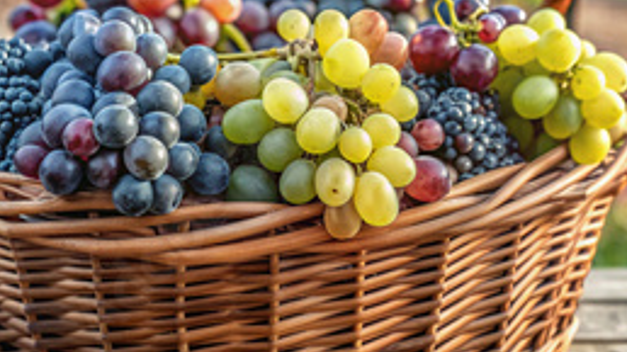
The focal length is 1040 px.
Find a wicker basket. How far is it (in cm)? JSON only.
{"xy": [256, 273], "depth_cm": 48.6}
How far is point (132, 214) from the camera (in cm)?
46.0
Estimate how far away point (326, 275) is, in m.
0.482
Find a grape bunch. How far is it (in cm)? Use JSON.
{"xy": [324, 120], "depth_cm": 47.5}
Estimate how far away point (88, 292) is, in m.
0.502
